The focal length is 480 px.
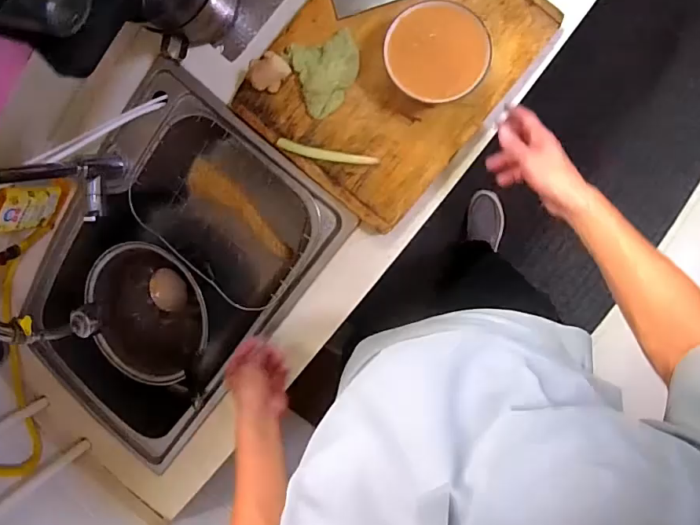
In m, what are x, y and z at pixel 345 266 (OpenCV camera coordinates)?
(-0.006, 0.007, 0.731)

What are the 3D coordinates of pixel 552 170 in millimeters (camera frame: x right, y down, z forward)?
(225, -98, 498)

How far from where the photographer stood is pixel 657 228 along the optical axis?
1.364 m

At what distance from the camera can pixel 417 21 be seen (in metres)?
0.578

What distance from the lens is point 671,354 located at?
1.314 feet

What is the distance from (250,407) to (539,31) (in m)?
0.658

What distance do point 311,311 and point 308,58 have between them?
0.379 m

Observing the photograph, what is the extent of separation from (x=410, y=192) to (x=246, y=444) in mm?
409

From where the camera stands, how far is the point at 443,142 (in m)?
0.646

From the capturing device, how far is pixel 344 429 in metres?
0.413

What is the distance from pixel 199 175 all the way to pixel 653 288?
718 mm

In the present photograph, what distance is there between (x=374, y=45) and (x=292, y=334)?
0.455 metres

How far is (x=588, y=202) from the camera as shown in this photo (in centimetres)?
47.5

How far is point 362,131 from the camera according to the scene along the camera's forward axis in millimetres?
669

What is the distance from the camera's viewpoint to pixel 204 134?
0.848m

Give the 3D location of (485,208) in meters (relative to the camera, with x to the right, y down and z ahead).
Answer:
(0.410, -0.159, 1.420)

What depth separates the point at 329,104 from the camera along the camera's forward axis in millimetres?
650
